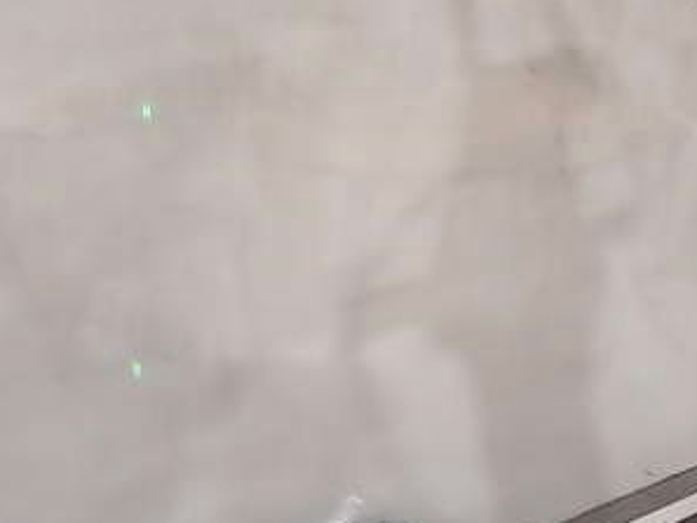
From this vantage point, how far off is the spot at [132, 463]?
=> 40.5 cm from the camera.
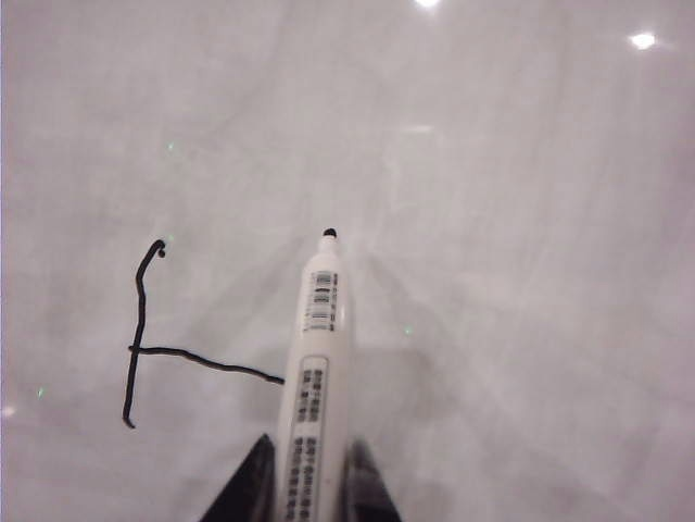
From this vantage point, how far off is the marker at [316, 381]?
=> 10.5 cm from the camera.
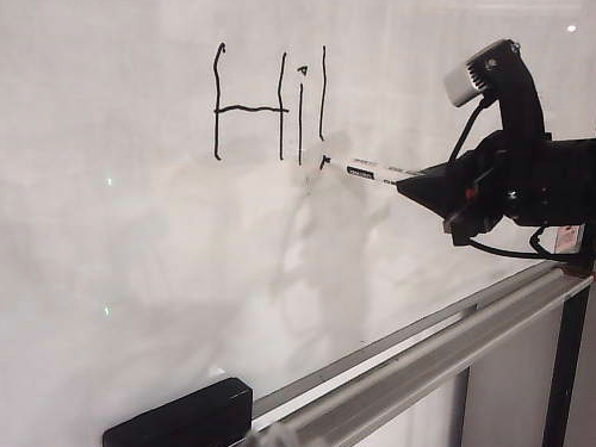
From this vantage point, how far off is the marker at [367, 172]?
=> 48.1 cm from the camera.
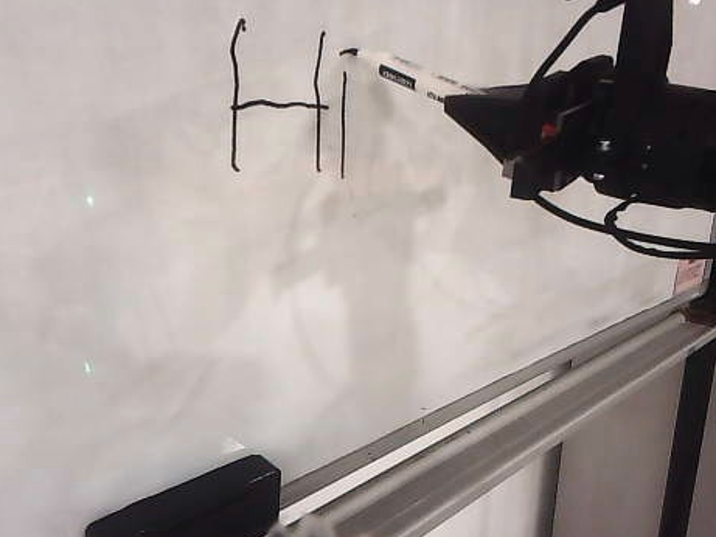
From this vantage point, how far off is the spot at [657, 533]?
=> 132.1 cm from the camera.
